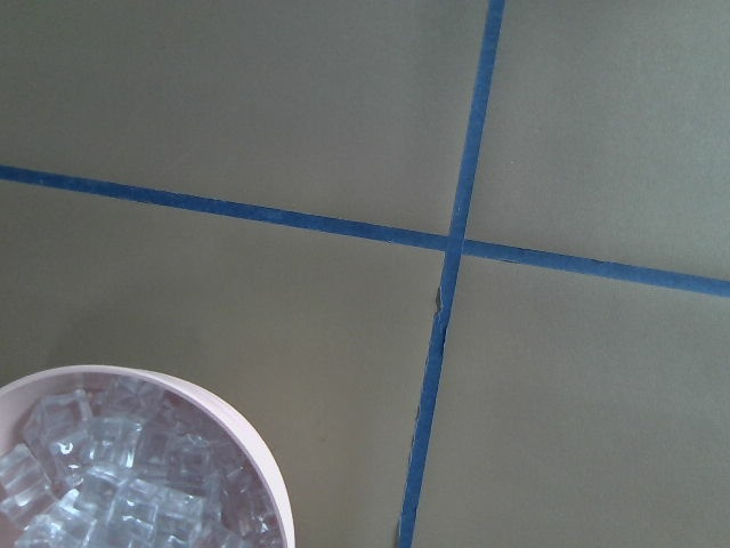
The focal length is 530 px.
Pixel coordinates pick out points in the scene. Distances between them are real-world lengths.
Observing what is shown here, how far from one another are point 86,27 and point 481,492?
16.31 inches

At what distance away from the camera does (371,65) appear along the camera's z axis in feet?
1.15

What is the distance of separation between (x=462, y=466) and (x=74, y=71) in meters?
0.38

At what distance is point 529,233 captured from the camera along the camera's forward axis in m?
0.34

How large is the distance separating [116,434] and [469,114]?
287 millimetres

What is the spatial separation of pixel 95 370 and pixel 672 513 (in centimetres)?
34.3

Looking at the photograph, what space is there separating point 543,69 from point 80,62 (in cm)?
31.7

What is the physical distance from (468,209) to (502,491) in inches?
7.10

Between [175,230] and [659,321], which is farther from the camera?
[175,230]

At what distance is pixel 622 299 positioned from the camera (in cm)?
33.1

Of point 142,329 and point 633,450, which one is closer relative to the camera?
point 633,450

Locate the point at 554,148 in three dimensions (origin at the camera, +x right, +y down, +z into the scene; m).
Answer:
(0.121, -0.079, 0.338)

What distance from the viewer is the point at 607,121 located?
1.100ft

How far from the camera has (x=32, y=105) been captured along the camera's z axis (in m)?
0.37

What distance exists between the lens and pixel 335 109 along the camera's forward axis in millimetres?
352

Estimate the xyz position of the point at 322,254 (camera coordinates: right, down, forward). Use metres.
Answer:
(-0.029, -0.012, 0.349)

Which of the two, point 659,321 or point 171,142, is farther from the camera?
point 171,142

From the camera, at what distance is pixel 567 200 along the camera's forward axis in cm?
33.6

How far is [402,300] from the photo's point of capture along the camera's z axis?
34.3 centimetres

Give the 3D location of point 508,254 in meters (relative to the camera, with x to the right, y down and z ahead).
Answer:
(0.091, -0.012, 0.338)

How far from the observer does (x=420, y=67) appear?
0.35 metres
